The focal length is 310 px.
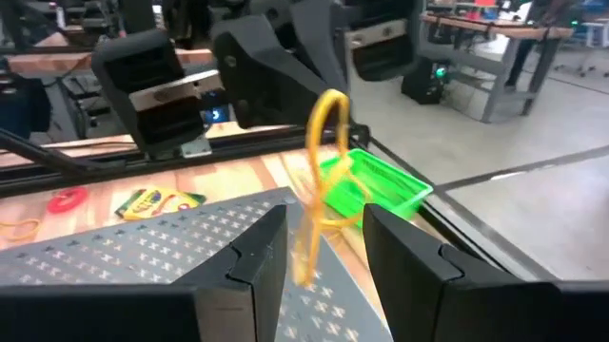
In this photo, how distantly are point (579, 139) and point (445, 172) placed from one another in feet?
5.032

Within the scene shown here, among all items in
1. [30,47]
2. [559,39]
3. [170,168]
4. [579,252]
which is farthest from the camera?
[559,39]

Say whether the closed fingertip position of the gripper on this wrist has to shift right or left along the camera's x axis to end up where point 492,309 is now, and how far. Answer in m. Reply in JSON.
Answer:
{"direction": "right", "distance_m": 0.018}

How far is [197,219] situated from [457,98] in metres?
3.572

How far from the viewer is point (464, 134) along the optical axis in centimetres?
274.3

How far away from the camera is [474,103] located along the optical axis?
10.251 feet

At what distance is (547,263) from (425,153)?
1.123 meters

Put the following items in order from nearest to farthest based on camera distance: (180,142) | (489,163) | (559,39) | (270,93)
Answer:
(270,93), (180,142), (489,163), (559,39)

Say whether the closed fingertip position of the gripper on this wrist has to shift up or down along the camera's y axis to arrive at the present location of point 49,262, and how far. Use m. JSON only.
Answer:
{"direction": "down", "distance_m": 0.049}

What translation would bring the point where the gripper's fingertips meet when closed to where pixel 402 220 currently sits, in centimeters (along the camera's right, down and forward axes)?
(1.9, -0.3, -1.9)

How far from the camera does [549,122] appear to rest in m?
3.003

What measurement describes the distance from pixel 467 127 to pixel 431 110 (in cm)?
46.1

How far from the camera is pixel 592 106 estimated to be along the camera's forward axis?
3.381m

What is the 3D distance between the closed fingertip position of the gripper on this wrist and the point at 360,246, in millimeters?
336

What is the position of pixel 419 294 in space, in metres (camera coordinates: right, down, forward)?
(0.026, 0.028, 0.068)

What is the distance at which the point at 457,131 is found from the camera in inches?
110.19

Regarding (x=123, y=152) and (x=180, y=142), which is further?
(x=123, y=152)

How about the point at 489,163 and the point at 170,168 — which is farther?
the point at 489,163

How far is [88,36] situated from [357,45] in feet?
5.668

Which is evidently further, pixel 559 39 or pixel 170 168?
pixel 559 39

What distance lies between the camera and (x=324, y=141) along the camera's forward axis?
67.0cm

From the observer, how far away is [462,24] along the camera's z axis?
118.29 inches

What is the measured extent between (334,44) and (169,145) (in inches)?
4.35

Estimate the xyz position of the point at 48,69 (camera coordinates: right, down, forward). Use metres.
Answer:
(-1.065, -0.410, 1.280)

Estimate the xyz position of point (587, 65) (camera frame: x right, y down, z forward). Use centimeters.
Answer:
(412.4, -148.8, 444.3)

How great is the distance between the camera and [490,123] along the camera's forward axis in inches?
116.43

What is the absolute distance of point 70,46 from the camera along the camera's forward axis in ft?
4.618
